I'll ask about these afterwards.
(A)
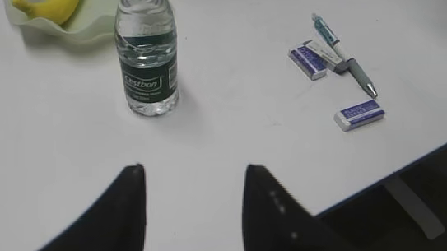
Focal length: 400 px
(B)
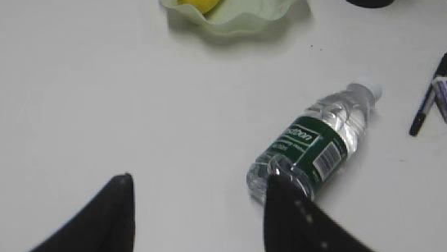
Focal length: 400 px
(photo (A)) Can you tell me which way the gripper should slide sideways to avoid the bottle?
right
